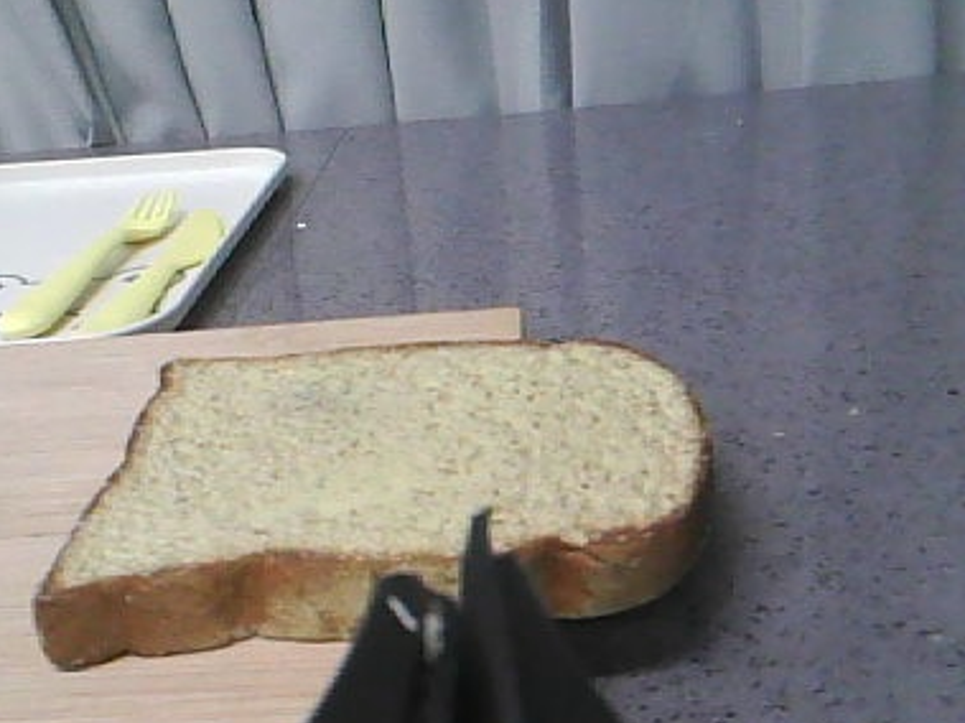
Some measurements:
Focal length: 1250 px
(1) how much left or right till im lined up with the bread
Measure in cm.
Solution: 3.8 cm left to line up with the bread.
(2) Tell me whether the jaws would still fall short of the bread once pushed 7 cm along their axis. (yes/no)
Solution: Yes.
